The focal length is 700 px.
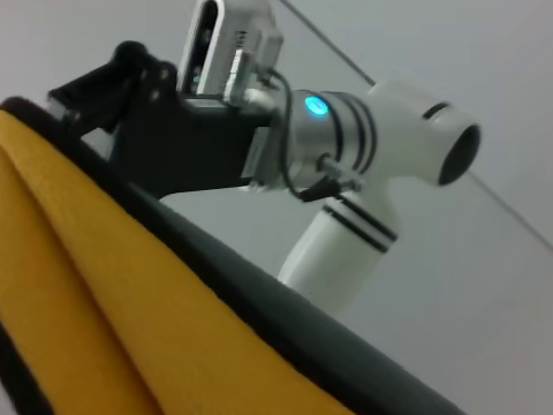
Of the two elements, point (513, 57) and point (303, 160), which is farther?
point (513, 57)

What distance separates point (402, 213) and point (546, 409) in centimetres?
23.8

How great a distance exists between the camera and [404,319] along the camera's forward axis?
0.725 m

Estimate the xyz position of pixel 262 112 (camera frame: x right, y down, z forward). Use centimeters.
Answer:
(-0.8, -5.1, 37.6)

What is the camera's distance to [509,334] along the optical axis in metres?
0.704

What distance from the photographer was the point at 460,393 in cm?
71.3

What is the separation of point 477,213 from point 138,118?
47.9cm

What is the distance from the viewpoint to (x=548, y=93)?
2.320 feet

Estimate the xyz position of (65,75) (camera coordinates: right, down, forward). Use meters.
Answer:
(-0.251, -0.157, 0.833)

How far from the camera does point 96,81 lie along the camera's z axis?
0.317 meters

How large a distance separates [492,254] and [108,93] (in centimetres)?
50.2

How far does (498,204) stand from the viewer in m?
0.714

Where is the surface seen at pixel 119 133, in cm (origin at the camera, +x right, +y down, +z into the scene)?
(-7.3, -3.4, 32.4)

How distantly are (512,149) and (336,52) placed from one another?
0.213 metres

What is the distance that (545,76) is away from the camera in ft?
2.327

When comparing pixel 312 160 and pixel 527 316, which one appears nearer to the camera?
pixel 312 160

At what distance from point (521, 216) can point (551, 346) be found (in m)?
0.132

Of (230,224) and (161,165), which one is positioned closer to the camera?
(161,165)

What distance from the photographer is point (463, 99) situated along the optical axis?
2.387ft

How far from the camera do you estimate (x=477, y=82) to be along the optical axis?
0.725m

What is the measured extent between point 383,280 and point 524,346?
0.500ft
